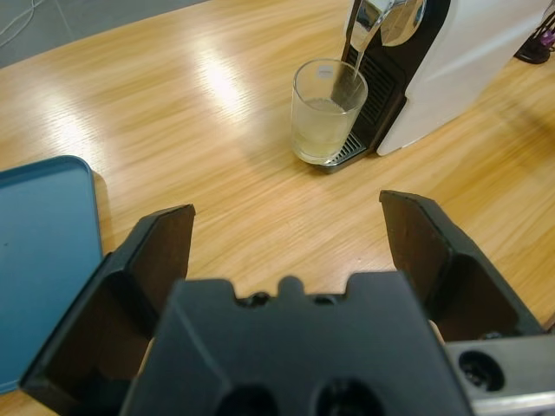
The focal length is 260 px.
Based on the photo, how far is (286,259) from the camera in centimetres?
28.7

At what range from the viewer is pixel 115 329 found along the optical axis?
7.2cm

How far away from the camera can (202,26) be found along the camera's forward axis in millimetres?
429

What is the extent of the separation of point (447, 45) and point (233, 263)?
275mm

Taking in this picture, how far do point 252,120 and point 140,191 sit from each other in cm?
17.4

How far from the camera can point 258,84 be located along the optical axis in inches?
15.19

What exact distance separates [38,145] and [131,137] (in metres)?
0.113

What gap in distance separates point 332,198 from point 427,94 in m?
0.144

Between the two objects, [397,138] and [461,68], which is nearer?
[461,68]

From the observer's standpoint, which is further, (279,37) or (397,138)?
(279,37)

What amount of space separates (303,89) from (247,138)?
0.103 metres

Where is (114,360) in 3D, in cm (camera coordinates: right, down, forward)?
(-4.6, 3.7, 7.0)

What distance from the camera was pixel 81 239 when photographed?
0.900 feet

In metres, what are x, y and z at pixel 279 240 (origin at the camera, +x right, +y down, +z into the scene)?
(-0.004, 0.018, 0.294)

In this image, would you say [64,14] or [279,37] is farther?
[64,14]

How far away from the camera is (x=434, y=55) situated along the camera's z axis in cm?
20.8

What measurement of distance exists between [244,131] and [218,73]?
0.117 meters

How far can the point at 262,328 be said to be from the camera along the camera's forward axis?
4.9 centimetres

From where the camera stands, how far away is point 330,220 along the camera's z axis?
1.012 ft

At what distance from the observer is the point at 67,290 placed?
0.834 feet

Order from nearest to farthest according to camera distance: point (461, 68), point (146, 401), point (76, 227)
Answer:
point (146, 401) → point (461, 68) → point (76, 227)

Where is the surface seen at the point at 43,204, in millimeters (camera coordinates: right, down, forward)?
(-270, -23, 286)

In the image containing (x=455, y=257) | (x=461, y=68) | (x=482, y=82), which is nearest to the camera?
(x=455, y=257)
